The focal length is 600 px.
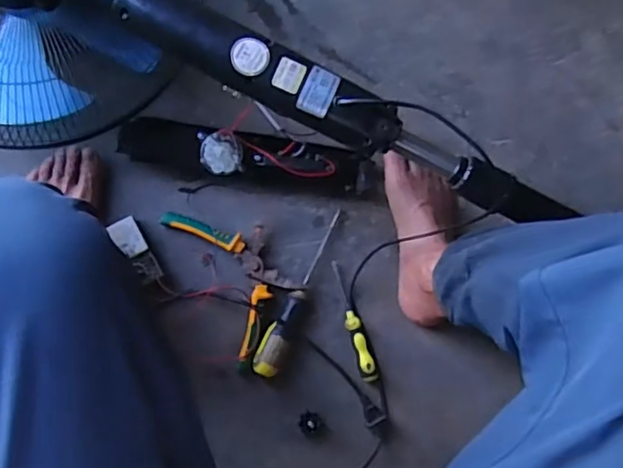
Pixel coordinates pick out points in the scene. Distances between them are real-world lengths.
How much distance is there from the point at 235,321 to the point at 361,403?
186mm

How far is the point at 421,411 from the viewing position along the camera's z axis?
78.0cm

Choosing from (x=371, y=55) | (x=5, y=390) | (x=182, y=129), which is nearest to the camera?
(x=5, y=390)

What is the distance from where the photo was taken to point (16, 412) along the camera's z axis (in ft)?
0.871

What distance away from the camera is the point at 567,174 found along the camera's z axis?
875mm

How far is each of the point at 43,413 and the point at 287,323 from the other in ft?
1.573

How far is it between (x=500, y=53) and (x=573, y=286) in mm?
577

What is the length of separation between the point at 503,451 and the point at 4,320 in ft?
1.058

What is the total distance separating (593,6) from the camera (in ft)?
2.991

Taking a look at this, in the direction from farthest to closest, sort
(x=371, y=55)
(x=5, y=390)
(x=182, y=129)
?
(x=371, y=55)
(x=182, y=129)
(x=5, y=390)

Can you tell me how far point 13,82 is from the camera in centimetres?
66.7

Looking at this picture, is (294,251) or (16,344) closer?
(16,344)

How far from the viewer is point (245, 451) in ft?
2.404

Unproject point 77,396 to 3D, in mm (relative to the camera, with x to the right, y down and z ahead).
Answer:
(-114, 79, 283)

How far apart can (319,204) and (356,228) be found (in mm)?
58

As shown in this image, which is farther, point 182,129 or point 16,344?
point 182,129

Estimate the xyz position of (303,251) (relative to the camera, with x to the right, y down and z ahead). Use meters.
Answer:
(-0.012, 0.023, 0.773)

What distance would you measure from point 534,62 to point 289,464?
0.643 m

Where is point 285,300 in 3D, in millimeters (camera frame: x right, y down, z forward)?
(-34, 83, 746)

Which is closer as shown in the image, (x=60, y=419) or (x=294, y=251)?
(x=60, y=419)

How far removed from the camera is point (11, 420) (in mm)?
265

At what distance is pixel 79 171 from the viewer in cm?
70.3

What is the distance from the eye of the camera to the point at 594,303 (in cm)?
37.9
